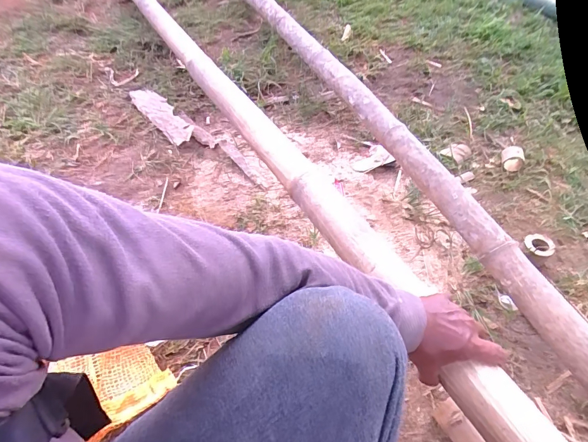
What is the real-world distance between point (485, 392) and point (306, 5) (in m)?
1.91

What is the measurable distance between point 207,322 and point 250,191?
2.260ft

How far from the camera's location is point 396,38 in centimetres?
158.1

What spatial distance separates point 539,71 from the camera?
4.750ft

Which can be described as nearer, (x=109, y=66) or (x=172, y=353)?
(x=172, y=353)

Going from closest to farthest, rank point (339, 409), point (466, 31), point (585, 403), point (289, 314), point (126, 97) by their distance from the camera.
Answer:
1. point (339, 409)
2. point (289, 314)
3. point (585, 403)
4. point (126, 97)
5. point (466, 31)

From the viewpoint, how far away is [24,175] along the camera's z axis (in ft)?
0.61

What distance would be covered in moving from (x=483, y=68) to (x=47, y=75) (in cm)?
171.5

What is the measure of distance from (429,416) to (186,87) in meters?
1.21

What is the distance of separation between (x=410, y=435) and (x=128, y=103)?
123.0 centimetres

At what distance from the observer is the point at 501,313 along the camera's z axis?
2.527 feet

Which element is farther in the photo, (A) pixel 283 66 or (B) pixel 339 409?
(A) pixel 283 66

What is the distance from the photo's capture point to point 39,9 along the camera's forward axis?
64.35 inches

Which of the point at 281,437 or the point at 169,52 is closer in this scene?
the point at 281,437

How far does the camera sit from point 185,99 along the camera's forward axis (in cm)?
122.4

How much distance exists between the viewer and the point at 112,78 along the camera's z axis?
4.387 ft

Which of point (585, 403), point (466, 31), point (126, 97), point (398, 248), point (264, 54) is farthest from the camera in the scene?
point (466, 31)

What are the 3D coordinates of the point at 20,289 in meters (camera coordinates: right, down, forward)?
(-0.123, 0.031, 0.160)

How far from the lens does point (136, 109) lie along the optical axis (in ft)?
3.86

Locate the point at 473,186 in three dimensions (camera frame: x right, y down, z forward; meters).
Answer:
(0.529, -0.101, 1.048)

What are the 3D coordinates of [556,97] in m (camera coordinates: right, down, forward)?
(0.996, -0.466, 1.350)

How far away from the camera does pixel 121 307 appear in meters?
0.21

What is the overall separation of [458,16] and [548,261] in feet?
4.36
